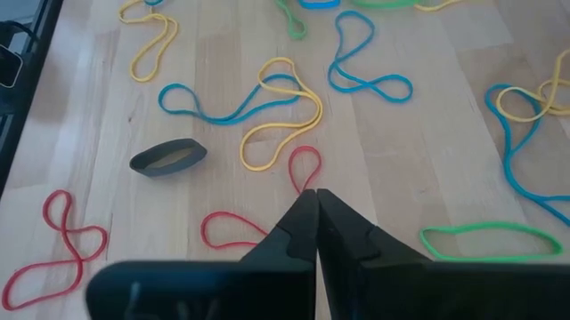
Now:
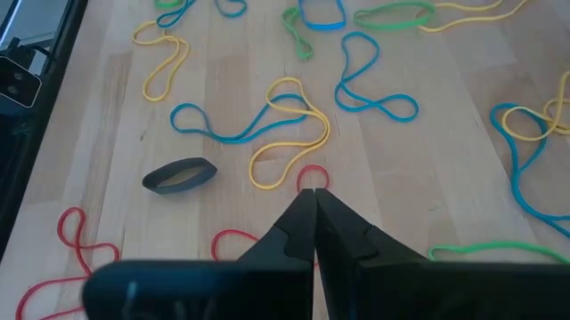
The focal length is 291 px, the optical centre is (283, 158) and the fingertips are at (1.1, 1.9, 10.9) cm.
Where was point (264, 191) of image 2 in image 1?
[255, 172]
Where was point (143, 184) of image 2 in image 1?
[131, 166]
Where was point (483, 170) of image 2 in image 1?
[476, 151]
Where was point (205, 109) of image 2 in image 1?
[194, 90]
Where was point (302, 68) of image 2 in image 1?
[295, 48]
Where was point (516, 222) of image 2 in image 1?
[506, 203]
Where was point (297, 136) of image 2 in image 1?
[289, 117]
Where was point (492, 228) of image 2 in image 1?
[483, 209]
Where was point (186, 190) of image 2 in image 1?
[175, 172]
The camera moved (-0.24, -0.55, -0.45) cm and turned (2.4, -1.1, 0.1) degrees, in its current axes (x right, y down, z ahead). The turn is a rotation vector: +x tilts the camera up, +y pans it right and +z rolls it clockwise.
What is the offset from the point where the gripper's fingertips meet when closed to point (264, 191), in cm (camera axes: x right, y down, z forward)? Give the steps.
Same point in image 1: (255, 172)
Lens distortion: small
Corrected for the turn = (255, 172) rotated by (-2.4, 1.1, -0.1) degrees = (261, 184)
Shift in y = 184 - 191 = -7 px, too small to triangulate
Depth ≈ 23.6 cm
Right of the camera = (x - centre x) * depth / focal length = (264 - 283) * 23.6 / 291 = -1.5 cm
Down from the camera = (y - centre y) * depth / focal length = (191 - 158) * 23.6 / 291 = 2.7 cm
From the fingertips = (right, down, depth) - fingertips = (-1.5, 2.7, 23.6) - (1.1, 1.9, 10.9) = (-2.6, 0.8, 12.7) cm
Is that point where the fingertips would close? no
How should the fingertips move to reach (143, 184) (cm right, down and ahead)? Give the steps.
Same point in image 1: (131, 166)
Lens distortion: small
Corrected for the turn = (131, 166) rotated by (-2.4, 1.1, -0.1) degrees = (138, 178)
Shift in y = 178 - 184 = -6 px, too small to triangulate
Depth ≈ 23.8 cm
Right of the camera = (x - centre x) * depth / focal length = (143 - 283) * 23.8 / 291 = -11.5 cm
Down from the camera = (y - centre y) * depth / focal length = (184 - 158) * 23.8 / 291 = 2.1 cm
From the fingertips = (right, down, depth) - fingertips = (-11.5, 2.1, 23.8) - (1.1, 1.9, 10.9) = (-12.6, 0.2, 12.9) cm
Is that point where the fingertips would close? no
